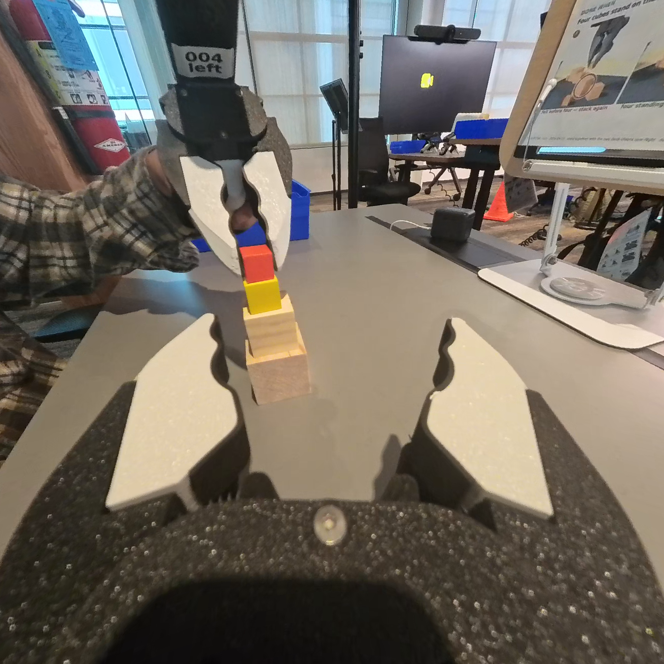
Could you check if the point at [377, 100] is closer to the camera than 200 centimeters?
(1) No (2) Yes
1
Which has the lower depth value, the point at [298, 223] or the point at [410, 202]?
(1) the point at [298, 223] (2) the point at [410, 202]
1
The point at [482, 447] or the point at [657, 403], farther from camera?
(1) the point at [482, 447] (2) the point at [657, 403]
2
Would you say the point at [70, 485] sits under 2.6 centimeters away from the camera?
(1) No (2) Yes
1
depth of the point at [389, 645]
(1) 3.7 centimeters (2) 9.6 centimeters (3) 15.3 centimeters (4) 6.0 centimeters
1
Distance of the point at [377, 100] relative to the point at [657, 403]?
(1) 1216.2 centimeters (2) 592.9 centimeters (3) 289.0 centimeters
2
